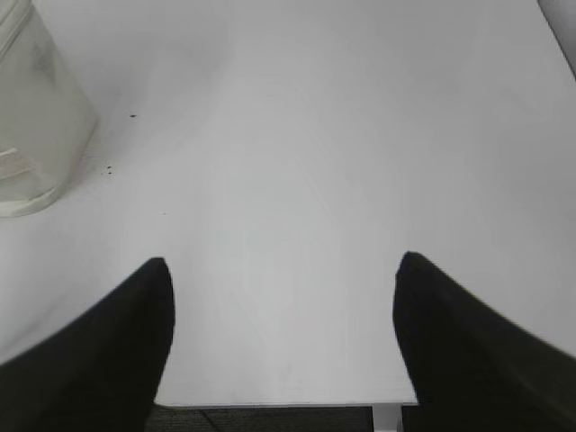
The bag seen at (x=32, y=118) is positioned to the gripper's left.
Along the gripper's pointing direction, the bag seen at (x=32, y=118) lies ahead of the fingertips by 241 millimetres.
